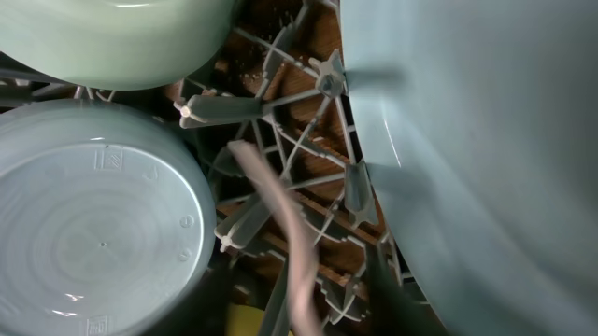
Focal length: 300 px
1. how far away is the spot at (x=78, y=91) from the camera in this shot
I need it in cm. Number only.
19.9
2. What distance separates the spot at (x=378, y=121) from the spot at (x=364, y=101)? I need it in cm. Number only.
1.4
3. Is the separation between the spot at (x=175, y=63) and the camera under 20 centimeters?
Yes.
